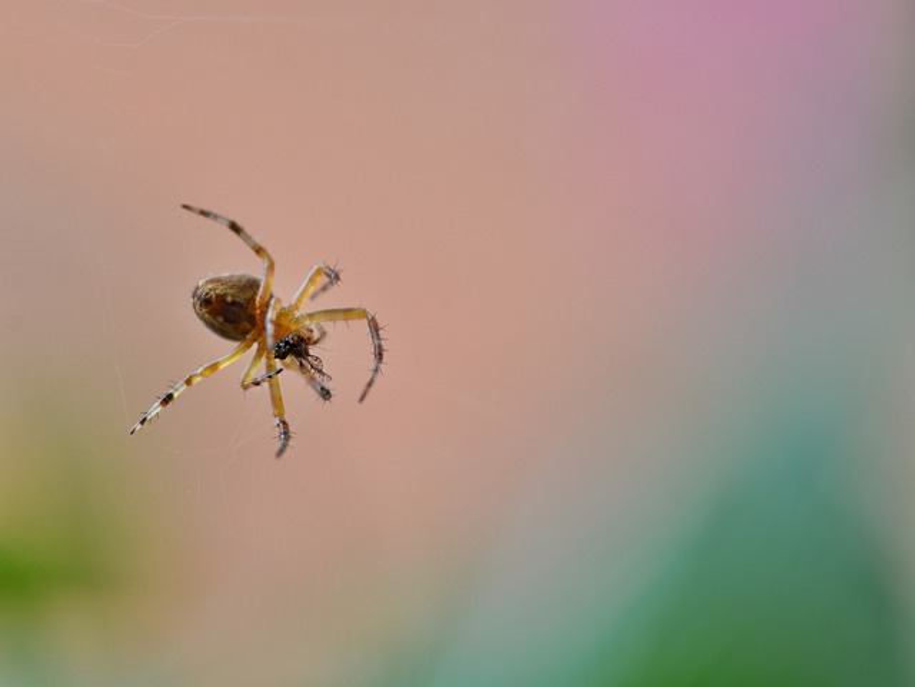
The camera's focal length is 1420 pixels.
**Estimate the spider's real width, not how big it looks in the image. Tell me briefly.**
Best guess: 0.5 inches.

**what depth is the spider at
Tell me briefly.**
Looks like 3.2 inches.

